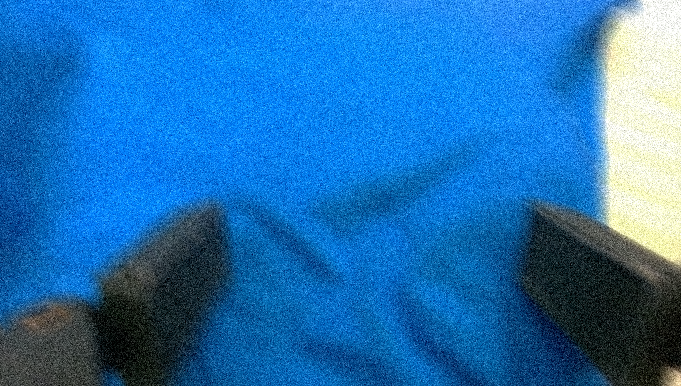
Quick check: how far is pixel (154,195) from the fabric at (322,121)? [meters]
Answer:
0.053 m
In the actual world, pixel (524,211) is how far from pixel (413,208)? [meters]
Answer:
0.029 m
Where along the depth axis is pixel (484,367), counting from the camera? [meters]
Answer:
0.078 m
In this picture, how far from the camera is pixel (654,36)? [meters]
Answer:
0.157 m
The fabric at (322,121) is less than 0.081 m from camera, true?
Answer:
no
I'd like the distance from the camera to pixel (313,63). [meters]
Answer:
0.134 m
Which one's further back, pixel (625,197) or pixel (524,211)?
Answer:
pixel (625,197)
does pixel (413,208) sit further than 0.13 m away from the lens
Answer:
no
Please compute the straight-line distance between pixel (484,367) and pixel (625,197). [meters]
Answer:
0.086 m
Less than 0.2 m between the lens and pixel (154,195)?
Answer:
yes
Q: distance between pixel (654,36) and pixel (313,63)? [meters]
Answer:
0.155 m
